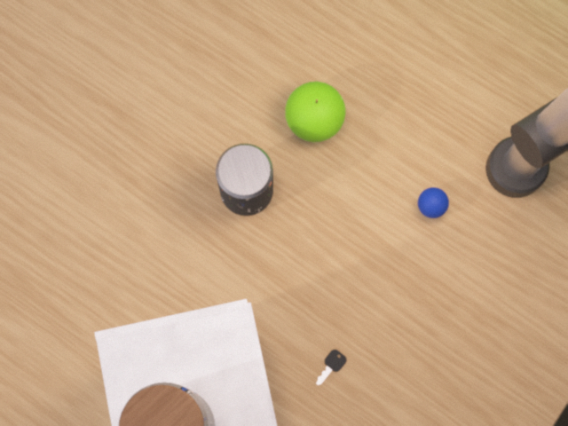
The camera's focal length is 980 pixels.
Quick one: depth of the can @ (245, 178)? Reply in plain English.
Roughly 4.1 feet from the viewpoint.
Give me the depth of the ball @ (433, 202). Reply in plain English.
Somewhere near 4.3 feet.
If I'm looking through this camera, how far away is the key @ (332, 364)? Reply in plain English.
I'd say 4.3 feet.
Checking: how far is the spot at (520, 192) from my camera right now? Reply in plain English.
Somewhere near 4.4 feet.
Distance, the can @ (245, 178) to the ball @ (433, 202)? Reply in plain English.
Looks like 0.9 feet.
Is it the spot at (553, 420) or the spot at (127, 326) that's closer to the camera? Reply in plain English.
It's the spot at (127, 326).
